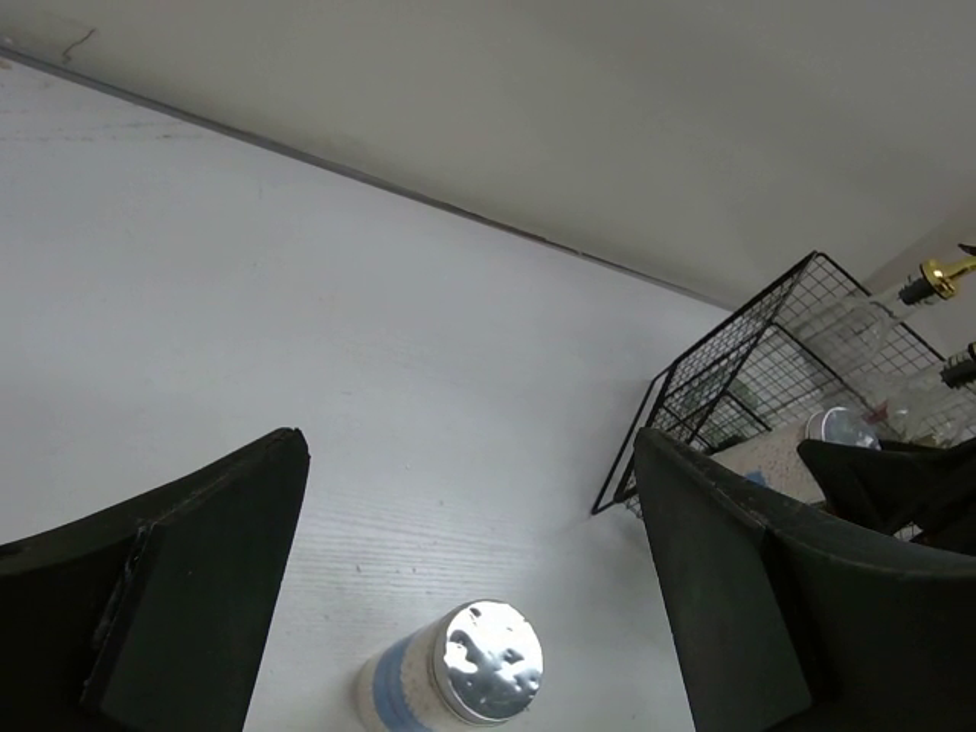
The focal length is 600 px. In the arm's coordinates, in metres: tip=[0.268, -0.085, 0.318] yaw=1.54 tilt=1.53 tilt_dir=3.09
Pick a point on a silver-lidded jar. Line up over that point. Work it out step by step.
Silver-lidded jar: pixel (465, 671)
Going straight down, the gripper lands at: (264, 664)
Offset right in the image ≈ 0.077 m
Offset up in the image ≈ -0.021 m
Image right, in the arm's axes = (cos(yaw), sin(yaw)) = (cos(1.54), sin(1.54)) = (0.031, 1.000)
Image up, in the arm's axes = (-sin(yaw), cos(yaw)) = (-1.000, 0.031)
Move = offset right × image right + offset up × image up = 0.077 × (0.031, 1.000) + (-0.021) × (-1.000, 0.031) = (0.023, 0.076) m
Goal = tip + move = (0.268, -0.085) + (0.023, 0.076) = (0.291, -0.009) m
Length of the move = √(0.023² + 0.076²) = 0.079 m
Lined up to begin with (within 0.02 m)? 0.079 ≥ 0.02, so no
